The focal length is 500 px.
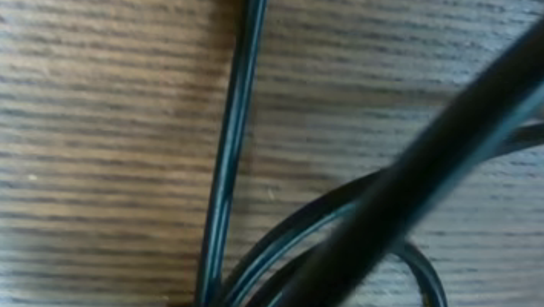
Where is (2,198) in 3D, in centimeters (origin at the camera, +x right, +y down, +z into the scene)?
(-4.4, 0.7, 7.7)

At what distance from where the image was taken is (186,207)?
0.09 m

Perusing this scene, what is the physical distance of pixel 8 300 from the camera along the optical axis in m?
0.08

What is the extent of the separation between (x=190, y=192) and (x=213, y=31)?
0.03 metres

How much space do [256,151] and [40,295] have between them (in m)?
0.05

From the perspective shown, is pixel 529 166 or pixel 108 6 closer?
pixel 108 6

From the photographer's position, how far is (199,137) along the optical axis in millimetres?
82

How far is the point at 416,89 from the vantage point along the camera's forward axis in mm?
89

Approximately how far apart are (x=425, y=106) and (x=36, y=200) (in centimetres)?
6.9

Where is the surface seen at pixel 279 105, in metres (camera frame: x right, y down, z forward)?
(0.001, -0.008, 0.084)

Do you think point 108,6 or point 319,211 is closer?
point 108,6

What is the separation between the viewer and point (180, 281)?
0.09m

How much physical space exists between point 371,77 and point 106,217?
0.167 feet

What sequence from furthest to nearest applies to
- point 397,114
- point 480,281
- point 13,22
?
point 480,281 → point 397,114 → point 13,22

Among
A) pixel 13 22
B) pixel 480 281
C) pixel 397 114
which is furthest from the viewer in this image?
pixel 480 281

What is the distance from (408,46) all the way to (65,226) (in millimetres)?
65

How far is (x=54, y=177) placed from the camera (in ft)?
0.26

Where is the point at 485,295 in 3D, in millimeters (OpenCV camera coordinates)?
(46, 31, 114)

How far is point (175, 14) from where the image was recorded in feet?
0.24

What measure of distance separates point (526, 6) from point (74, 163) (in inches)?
3.13

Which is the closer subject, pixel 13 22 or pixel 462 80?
pixel 13 22

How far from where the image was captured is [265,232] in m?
0.09

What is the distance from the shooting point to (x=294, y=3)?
3.07 inches
